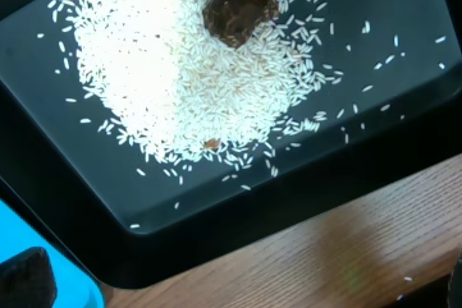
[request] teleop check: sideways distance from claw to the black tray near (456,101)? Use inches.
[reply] Measured left/right from the fingertips, the black tray near (456,101) sits 5.0 in to the right.
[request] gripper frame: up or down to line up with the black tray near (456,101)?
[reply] To aim directly at the black tray near (456,101), the end effector must shift, in its own frame, down.
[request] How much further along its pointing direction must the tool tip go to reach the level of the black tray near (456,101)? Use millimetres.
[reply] The forward offset of the black tray near (456,101) from the gripper's fingertips along the tool axis is 167 mm.
